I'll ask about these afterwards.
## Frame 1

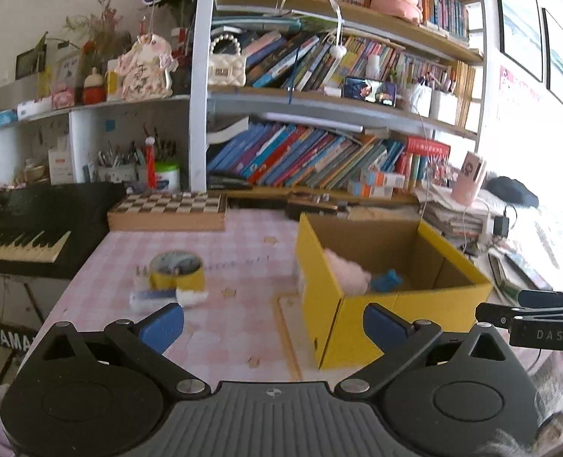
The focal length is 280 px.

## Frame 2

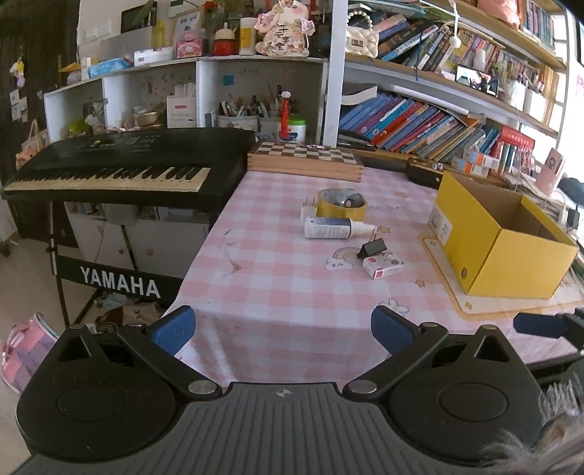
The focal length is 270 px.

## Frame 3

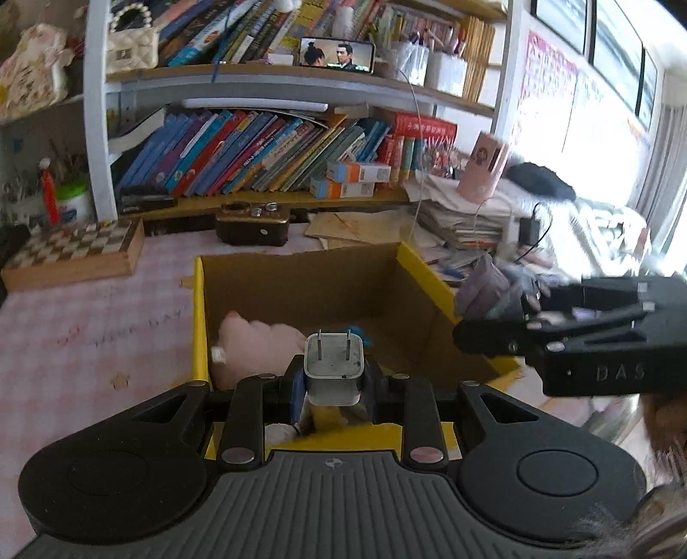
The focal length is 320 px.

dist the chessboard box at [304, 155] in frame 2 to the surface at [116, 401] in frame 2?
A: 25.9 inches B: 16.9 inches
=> A
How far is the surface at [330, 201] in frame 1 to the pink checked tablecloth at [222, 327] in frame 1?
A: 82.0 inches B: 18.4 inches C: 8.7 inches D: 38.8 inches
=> B
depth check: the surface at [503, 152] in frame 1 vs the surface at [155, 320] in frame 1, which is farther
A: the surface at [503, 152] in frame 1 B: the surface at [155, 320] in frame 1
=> A
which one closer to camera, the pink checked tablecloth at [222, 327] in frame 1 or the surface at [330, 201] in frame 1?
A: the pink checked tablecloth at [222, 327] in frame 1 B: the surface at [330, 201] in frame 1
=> A
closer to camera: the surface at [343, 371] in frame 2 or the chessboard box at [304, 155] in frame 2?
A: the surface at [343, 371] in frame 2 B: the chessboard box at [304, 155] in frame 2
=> A
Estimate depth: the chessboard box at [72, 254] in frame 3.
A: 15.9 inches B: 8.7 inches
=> A
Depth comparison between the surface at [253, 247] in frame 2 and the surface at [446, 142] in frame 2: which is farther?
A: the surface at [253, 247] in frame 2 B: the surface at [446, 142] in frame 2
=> B
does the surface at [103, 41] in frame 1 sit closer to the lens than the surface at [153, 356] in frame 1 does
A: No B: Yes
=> A
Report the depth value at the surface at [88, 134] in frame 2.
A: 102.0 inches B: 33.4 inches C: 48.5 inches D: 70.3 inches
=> B
